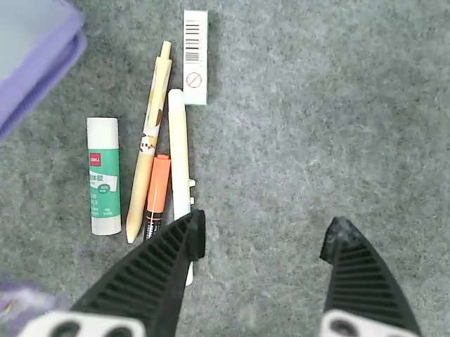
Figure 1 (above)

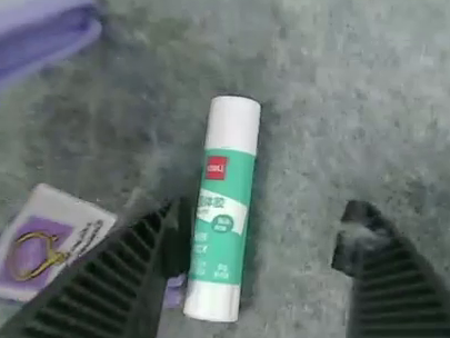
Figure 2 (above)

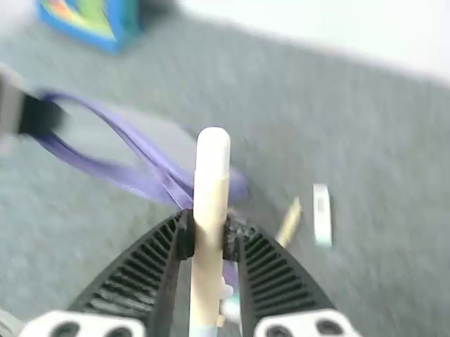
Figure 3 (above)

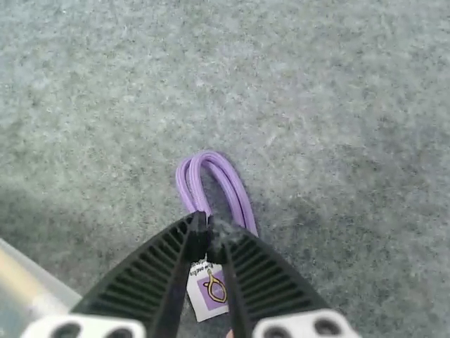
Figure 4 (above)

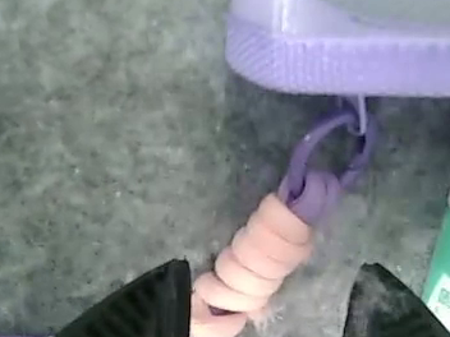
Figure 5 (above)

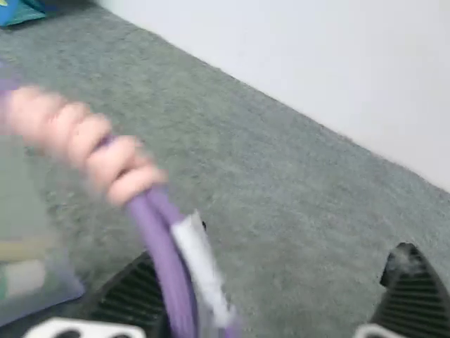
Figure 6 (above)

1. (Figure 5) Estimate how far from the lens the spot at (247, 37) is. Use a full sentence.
From the lens, the spot at (247, 37) is about 108 millimetres away.
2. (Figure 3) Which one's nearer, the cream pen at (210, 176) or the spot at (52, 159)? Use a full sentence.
Comparing the cream pen at (210, 176) with the spot at (52, 159), the nearer to the camera is the cream pen at (210, 176).
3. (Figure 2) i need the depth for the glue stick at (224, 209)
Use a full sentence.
By my estimate, the glue stick at (224, 209) is 182 millimetres from the camera.
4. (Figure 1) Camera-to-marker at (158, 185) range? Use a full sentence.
The camera sees the marker at (158, 185) at a depth of 224 millimetres.
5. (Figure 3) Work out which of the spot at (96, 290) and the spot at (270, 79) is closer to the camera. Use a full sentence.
Weighing the spot at (96, 290) against the spot at (270, 79) for camera distance, the nearer is the spot at (96, 290).
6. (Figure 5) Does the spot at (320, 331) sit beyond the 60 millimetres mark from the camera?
yes
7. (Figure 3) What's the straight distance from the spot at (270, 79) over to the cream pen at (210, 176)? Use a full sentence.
The distance of the spot at (270, 79) from the cream pen at (210, 176) is about 385 millimetres.
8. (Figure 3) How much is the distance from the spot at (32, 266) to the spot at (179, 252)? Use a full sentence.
The 3D distance between the spot at (32, 266) and the spot at (179, 252) comes to 314 millimetres.
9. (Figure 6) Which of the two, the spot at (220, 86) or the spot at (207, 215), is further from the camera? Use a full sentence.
Between the spot at (220, 86) and the spot at (207, 215), the object deeper in the scene is the spot at (220, 86).
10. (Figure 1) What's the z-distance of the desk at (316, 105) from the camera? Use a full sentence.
The distance from the camera to the desk at (316, 105) is 230 millimetres.
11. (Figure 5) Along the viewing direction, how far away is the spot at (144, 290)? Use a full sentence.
Measured from the camera, the spot at (144, 290) is 117 millimetres away.
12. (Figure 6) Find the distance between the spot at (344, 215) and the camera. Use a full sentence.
Along the camera's viewing axis, the spot at (344, 215) is 361 millimetres out.
